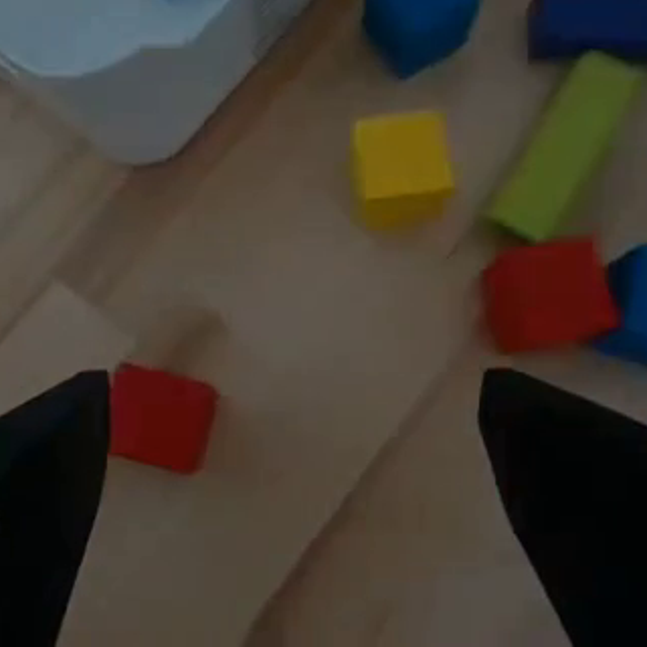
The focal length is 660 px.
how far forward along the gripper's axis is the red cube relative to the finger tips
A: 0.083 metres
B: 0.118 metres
A
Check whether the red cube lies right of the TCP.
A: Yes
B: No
B
